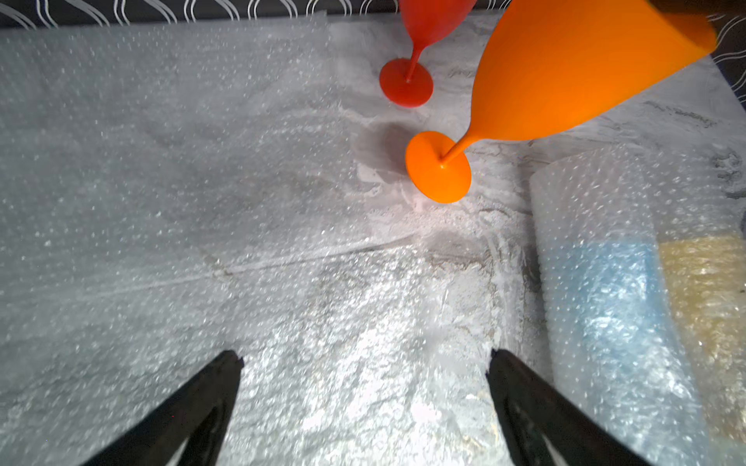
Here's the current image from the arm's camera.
[request] left/right + up/down from the gripper's centerline to the bubble-wrap sheet at column 623, row 371
[reply] 21 cm to the right; 11 cm down
[request] After going 53 cm forward, am I still short of the stem at column 418, row 49? (Y/N)
[reply] N
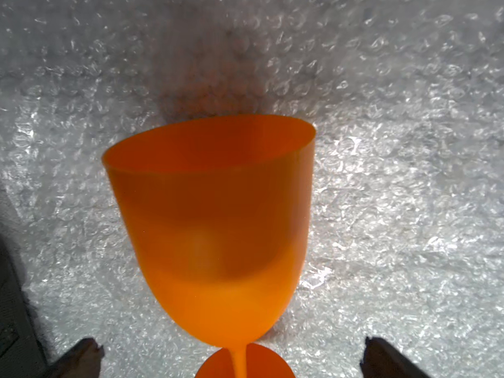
[request] left/right + up/down from the gripper's centerline to the bubble-wrap sheet at column 459, row 77
[reply] 11 cm to the right; 8 cm up
[request] After going 2.8 cm forward, am I still short of the stem at column 239, row 372? (Y/N)
[reply] Y
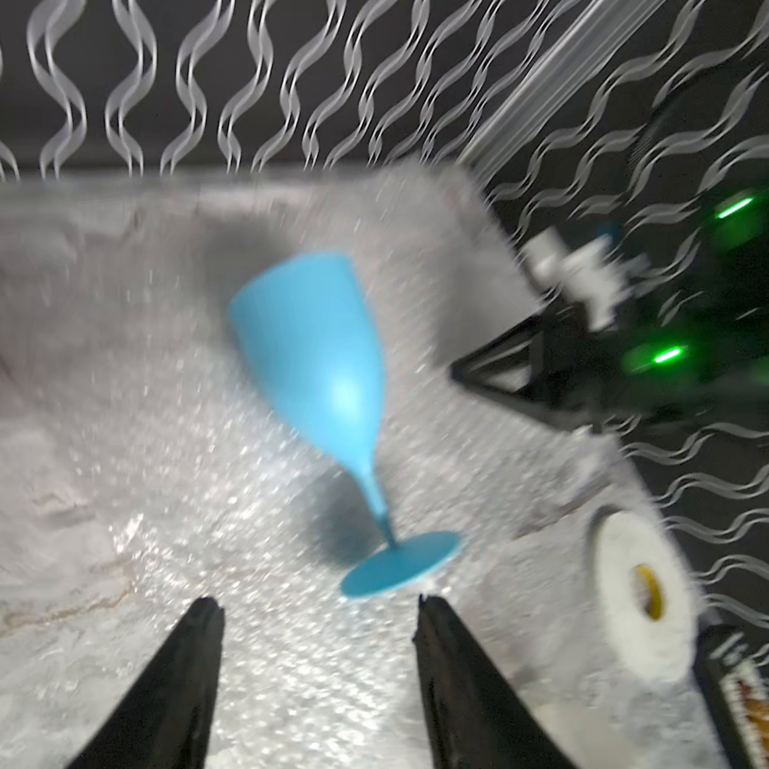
[request] After going 30 cm forward, am I still short of the light blue goblet at column 300, row 312? (Y/N)
[reply] N
